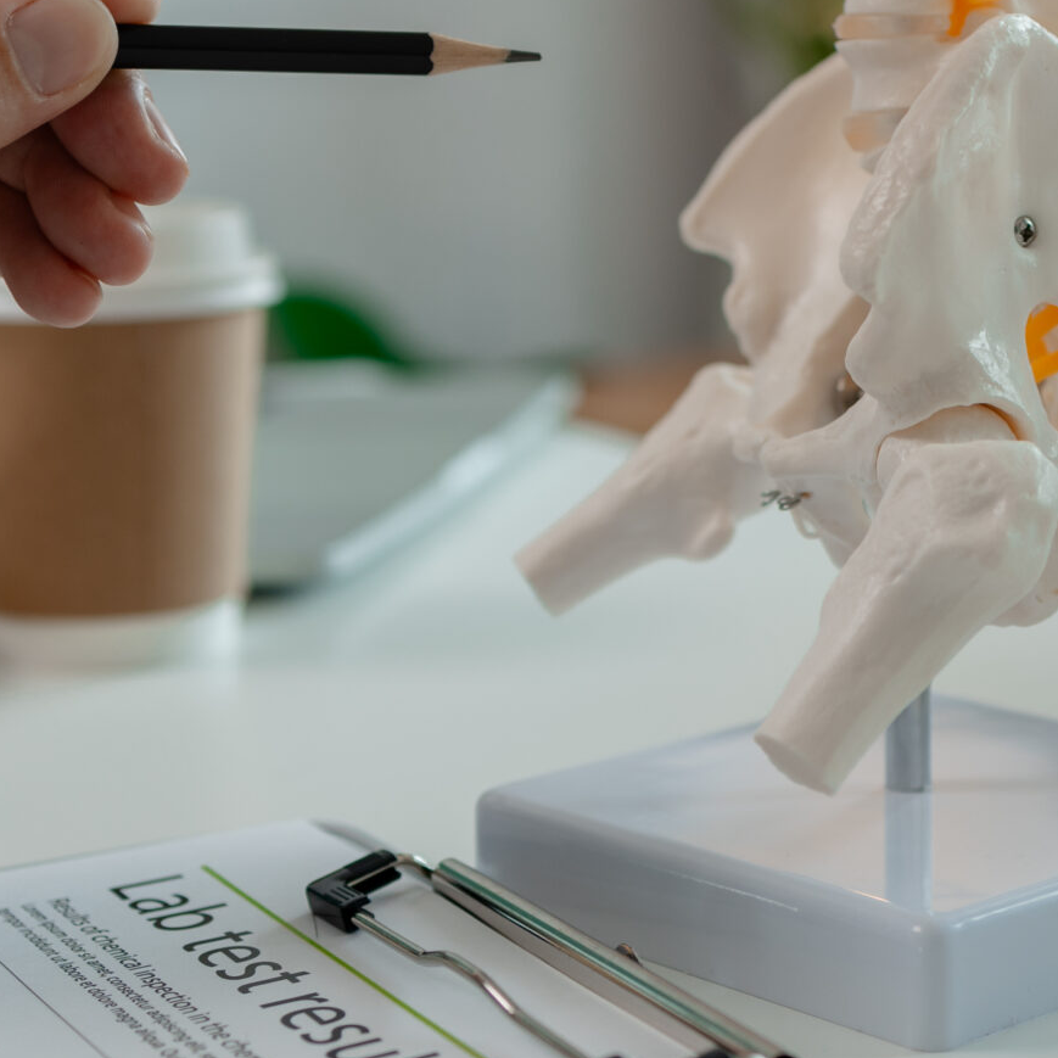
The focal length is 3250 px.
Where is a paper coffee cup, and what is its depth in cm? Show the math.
Pixel: (112, 448)
Edges: (74, 666), (150, 211)
Span in the image = √((150 - 74)² + (666 - 211)²) = 461 px
Actual span ≈ 11.2 cm
Distance = focal length × actual span / span in the image = 3250 × 11.2 / 461 = 79.0 cm
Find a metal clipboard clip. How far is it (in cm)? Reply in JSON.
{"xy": [583, 968], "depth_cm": 55.9}
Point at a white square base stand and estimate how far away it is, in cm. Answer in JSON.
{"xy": [929, 866], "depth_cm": 58.1}
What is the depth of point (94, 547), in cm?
78.7
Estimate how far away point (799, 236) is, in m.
0.63
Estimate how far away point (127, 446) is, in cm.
78.2
